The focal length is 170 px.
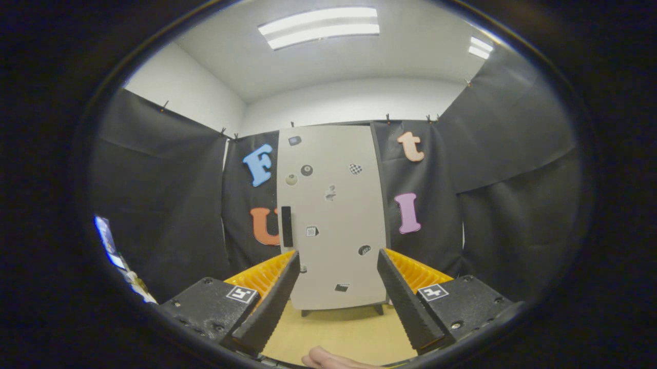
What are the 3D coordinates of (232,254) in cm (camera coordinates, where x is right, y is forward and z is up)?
(-79.0, 101.2, -61.9)

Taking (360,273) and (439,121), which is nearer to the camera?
(360,273)

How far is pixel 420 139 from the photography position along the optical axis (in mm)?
1100

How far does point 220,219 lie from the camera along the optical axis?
105.3 centimetres

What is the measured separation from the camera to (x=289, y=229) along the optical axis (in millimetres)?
546

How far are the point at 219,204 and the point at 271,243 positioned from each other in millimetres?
551

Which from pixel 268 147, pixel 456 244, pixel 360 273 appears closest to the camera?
pixel 360 273

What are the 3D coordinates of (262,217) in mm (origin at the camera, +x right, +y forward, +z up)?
(-499, 1075, -247)

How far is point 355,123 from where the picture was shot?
65.1 cm

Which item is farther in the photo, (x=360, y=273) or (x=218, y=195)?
(x=218, y=195)

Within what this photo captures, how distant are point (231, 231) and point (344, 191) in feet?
3.330

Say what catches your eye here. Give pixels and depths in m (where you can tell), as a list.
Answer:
- shoe cabinet (334, 216): 0.564 m
- long bright light panel (321, 26)
- light wooden floor (338, 328)
- dark vertical handle (286, 226): 0.548 m
- black cloth wall (169, 204)
- small square marker (242, 294): 0.060 m

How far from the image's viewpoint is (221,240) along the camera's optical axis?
3.297 feet

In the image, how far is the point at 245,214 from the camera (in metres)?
1.093

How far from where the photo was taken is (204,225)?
887 mm

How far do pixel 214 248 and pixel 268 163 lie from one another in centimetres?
87.9

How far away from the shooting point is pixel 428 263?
890 millimetres

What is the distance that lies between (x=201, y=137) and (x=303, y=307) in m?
1.452
